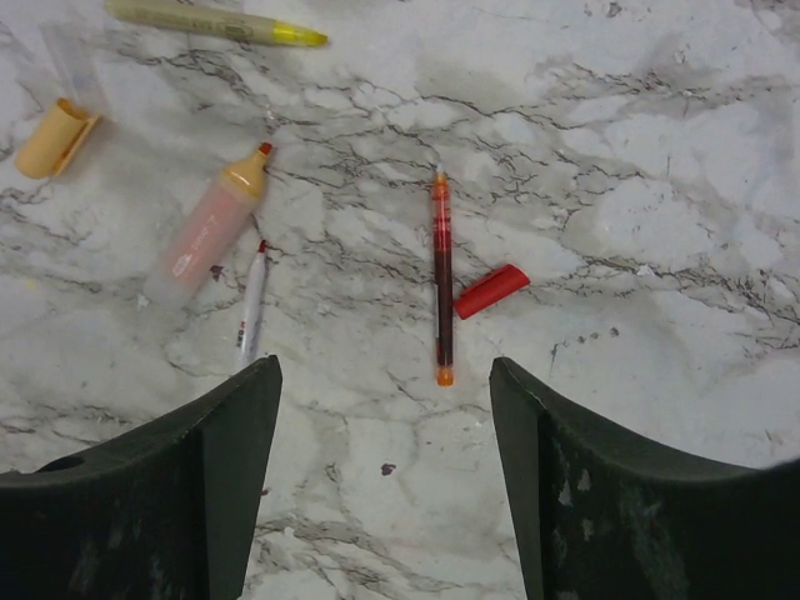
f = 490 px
Along the approach direction, how far is the yellow pen past the fingertips? Give it in cm.
Approx. 17.0 centimetres.
Along the approach direction, how far is the red cap at (506,280) past the fingertips? Give it in cm.
Approx. 9.6 centimetres.
Could you work out how far sideways the hand has to go to line up with the yellow pen? Give it in cm.
5.2 centimetres left.
